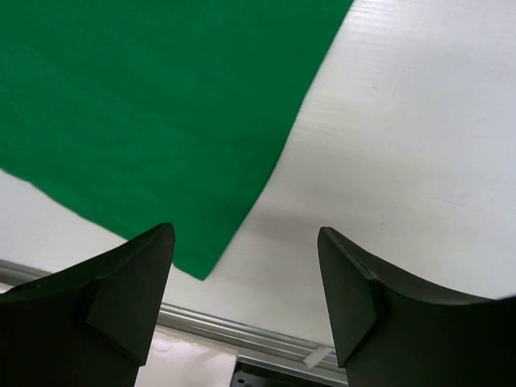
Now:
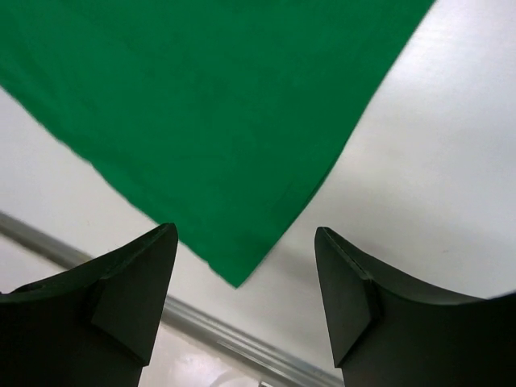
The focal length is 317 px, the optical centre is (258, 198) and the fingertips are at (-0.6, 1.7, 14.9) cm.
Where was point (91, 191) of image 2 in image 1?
[36, 210]
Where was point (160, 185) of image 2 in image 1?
[110, 196]
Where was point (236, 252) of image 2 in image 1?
[198, 248]
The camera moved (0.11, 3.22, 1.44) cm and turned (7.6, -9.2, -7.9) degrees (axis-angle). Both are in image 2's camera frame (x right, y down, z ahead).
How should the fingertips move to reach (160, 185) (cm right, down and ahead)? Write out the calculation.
Match in image 1: (110, 196)
Lens distortion: small
With the camera's turn undone = (110, 196) rotated by (-7.6, 9.2, 7.9) degrees = (166, 221)
Disparity in y = 221 − 185 = 36 px
Pixels from centre = 221 − 198 = 23 px
Depth = (focal length × move down − pixels from centre × move ahead) / disparity = (317 × 3.22 − 23 × 1.44) / 36 = (1020.74 − 33.12) / 36 = 987.62 / 36 = 27.4 cm
Right of the camera = (x − centre x) × depth / focal length = (160 − 258) × 27.4 / 317 = -8.5 cm
Down from the camera = (y − centre y) × depth / focal length = (185 − 198) × 27.4 / 317 = -1.1 cm
Offset = (right, down, depth) − fingertips = (-8.5, -1.1, 27.4) − (-0.6, 1.7, 14.9) = (-7.9, -2.8, 12.5) cm
Would the fingertips close on that exact spot? no
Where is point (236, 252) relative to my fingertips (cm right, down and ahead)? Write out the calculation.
Match in image 1: (198, 248)
Lens distortion: small
With the camera's turn undone = (198, 248) rotated by (-7.6, 9.2, 7.9) degrees = (239, 285)
Disparity in y = 285 − 252 = 33 px
Pixels from centre = 285 − 198 = 87 px
Depth = (focal length × move down − pixels from centre × move ahead) / disparity = (317 × 3.22 − 87 × 1.44) / 33 = (1020.74 − 125.28) / 33 = 895.46 / 33 = 27.1 cm
Right of the camera = (x − centre x) × depth / focal length = (236 − 258) × 27.1 / 317 = -1.9 cm
Down from the camera = (y − centre y) × depth / focal length = (252 − 198) × 27.1 / 317 = 4.6 cm
Offset = (right, down, depth) − fingertips = (-1.9, 4.6, 27.1) − (-0.6, 1.7, 14.9) = (-1.3, 2.9, 12.2) cm
Would the fingertips close on that exact spot? no
